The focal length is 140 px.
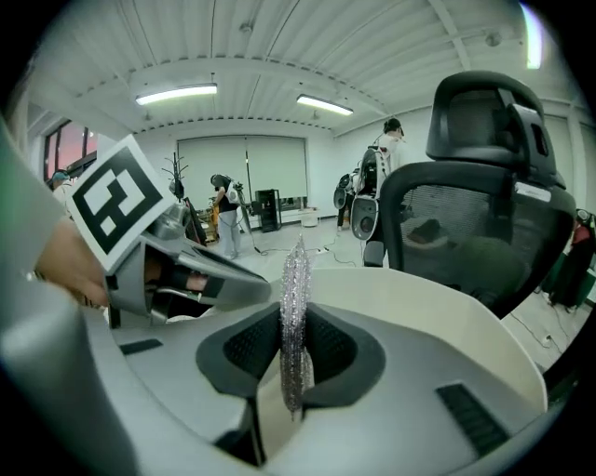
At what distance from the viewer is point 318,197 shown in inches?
170.22

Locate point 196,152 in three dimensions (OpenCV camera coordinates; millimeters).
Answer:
(-2476, -2078, 2785)

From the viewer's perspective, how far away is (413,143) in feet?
6.969

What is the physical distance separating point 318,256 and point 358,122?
365.1 centimetres

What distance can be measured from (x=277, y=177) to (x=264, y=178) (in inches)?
16.19

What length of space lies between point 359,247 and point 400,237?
2.189 m

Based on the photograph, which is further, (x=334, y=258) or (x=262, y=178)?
(x=262, y=178)

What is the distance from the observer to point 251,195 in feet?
12.155

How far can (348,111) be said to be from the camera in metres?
2.115

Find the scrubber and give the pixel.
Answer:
(295,316)

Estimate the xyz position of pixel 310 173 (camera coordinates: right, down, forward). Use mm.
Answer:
(436, -1846, 3996)

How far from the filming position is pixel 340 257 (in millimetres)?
1988

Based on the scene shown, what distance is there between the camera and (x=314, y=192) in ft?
13.902

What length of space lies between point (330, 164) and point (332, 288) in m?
4.689

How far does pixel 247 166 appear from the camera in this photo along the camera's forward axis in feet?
11.225

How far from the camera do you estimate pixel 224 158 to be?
3.129 m

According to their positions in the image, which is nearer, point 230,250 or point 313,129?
point 230,250

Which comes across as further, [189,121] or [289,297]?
[189,121]
